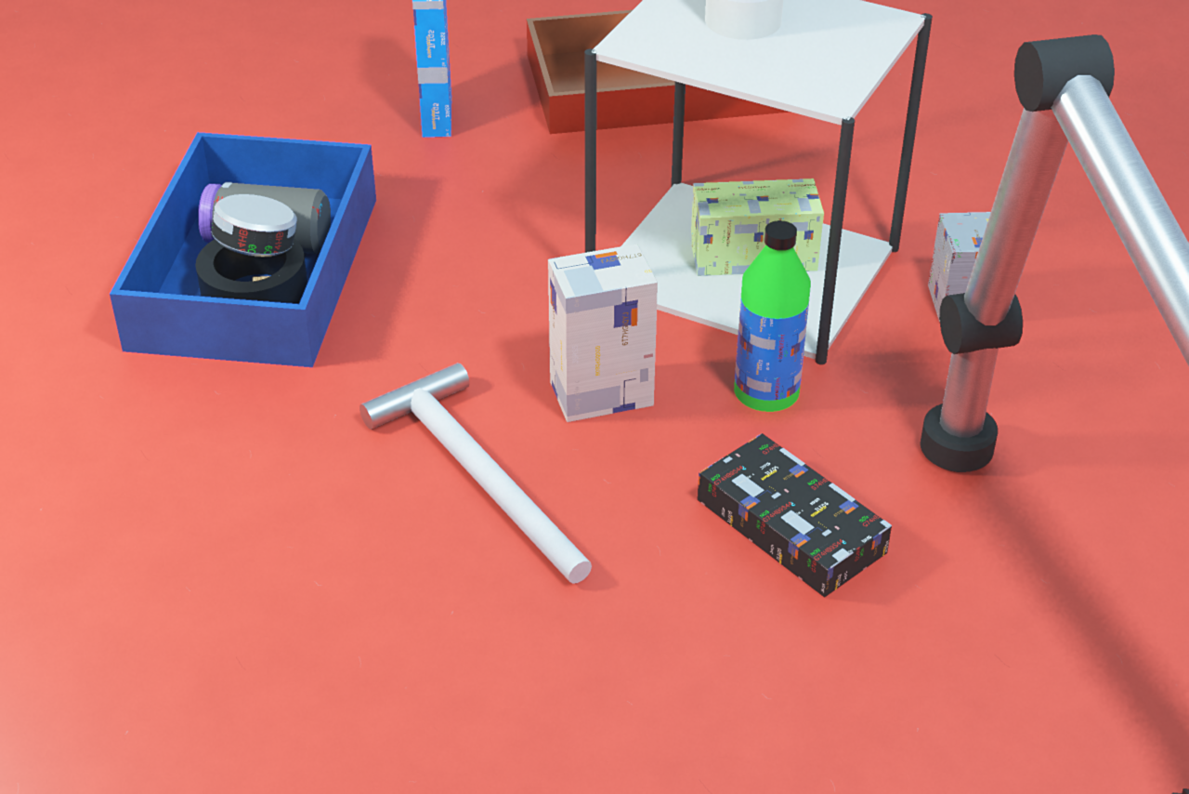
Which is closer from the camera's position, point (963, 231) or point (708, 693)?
point (708, 693)

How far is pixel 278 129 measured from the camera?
6.946ft

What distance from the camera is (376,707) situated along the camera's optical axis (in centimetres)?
145.2

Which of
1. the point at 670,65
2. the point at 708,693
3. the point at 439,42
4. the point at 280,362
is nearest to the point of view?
the point at 708,693

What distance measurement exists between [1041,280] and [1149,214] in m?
0.62

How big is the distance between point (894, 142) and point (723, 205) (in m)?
0.35

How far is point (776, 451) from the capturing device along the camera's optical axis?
5.362ft

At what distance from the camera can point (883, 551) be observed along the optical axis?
5.181ft

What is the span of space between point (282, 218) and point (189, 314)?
14.6 cm

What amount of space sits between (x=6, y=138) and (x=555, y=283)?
829 millimetres

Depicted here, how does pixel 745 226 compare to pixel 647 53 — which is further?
pixel 745 226

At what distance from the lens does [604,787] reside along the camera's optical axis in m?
1.39

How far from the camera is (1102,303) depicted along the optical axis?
6.118ft

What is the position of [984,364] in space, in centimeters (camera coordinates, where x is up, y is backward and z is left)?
(2.9, -159.4, -35.5)

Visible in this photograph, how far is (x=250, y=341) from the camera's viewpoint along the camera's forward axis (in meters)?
1.77

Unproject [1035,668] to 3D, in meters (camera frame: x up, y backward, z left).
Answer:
(-0.230, -1.485, -0.374)

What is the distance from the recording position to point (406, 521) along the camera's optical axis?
5.302ft
